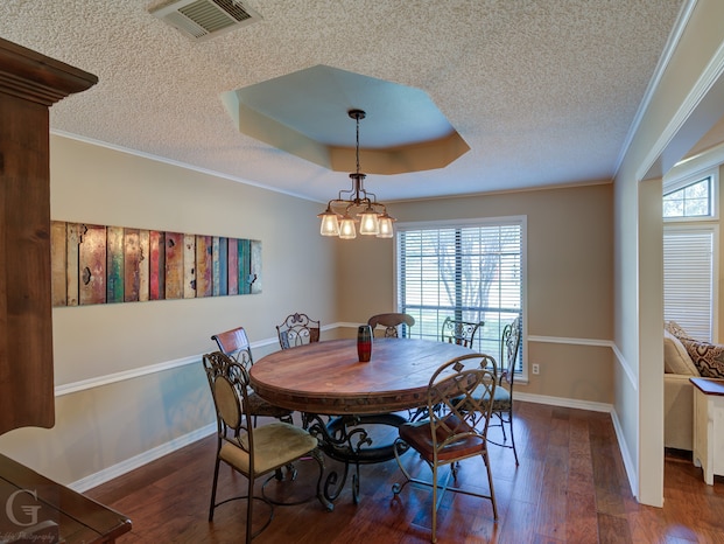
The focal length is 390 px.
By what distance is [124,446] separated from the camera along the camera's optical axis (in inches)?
116

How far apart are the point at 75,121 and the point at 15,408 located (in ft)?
7.64

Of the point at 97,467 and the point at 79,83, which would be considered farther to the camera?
the point at 97,467

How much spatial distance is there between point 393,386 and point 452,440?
46 centimetres

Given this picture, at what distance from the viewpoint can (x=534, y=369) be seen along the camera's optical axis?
174 inches

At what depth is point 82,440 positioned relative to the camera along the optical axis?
271 cm

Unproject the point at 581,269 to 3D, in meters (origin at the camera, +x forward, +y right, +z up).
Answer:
(4.19, 2.33, 0.03)

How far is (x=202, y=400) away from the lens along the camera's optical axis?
3596 millimetres

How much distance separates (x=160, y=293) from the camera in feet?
10.5

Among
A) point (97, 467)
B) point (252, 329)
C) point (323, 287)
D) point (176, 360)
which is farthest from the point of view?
point (323, 287)

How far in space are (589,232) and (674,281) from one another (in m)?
2.05

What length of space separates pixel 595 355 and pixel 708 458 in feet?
5.06

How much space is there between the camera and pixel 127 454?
2975 mm

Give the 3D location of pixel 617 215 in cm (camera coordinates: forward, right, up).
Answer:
(370, 240, 53)

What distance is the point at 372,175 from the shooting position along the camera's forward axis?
153 inches

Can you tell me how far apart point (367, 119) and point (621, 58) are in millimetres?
1743

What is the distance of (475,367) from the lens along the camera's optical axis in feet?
9.83

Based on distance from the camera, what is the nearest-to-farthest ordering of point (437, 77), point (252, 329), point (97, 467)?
point (437, 77)
point (97, 467)
point (252, 329)

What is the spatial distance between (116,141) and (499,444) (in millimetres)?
3798

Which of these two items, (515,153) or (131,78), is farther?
(515,153)

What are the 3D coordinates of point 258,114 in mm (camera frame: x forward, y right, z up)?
(2886, -759, 1146)

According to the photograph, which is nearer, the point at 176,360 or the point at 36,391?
the point at 36,391

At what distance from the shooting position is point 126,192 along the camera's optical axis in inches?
117
